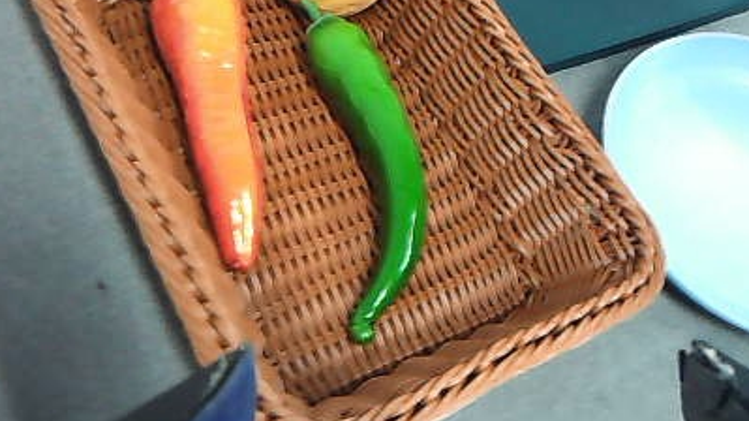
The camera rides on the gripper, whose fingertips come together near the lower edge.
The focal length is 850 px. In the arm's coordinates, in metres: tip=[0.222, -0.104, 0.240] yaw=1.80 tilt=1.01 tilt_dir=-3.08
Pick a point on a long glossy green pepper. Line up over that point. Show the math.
Long glossy green pepper: pixel (383, 136)
Spot straight below the gripper: below the image
Gap right in the image ≈ 0.005 m
Gap up in the image ≈ 0.202 m
Image right, in the arm's axes = (cos(yaw), sin(yaw)) = (cos(1.80), sin(1.80)) = (-0.227, 0.974)
Image up, in the arm's axes = (-sin(yaw), cos(yaw)) = (-0.974, -0.227)
Move = gap right * image right + gap up * image up = 0.005 * (-0.227, 0.974) + 0.202 * (-0.974, -0.227) = (-0.198, -0.041) m
Goal = tip + move = (0.222, -0.104) + (-0.198, -0.041) = (0.024, -0.145) m
Distance to move = sqrt((-0.198)^2 + (-0.041)^2) = 0.202 m
Lined up to begin with (within 0.02 m)? 0.202 >= 0.02, so no
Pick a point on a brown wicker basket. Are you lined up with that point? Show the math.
Brown wicker basket: pixel (66, 49)
Spot straight below the gripper: below the image
Gap right in the image ≈ -0.123 m
Gap up in the image ≈ 0.194 m
Image right, in the arm's axes = (cos(yaw), sin(yaw)) = (cos(1.80), sin(1.80)) = (-0.227, 0.974)
Image up, in the arm's axes = (-sin(yaw), cos(yaw)) = (-0.974, -0.227)
Move = gap right * image right + gap up * image up = -0.123 * (-0.227, 0.974) + 0.194 * (-0.974, -0.227) = (-0.161, -0.164) m
Goal = tip + move = (0.222, -0.104) + (-0.161, -0.164) = (0.061, -0.268) m
Distance to move = sqrt((-0.161)^2 + (-0.164)^2) = 0.230 m
Lined up (within 0.02 m)? 0.230 >= 0.02, so no
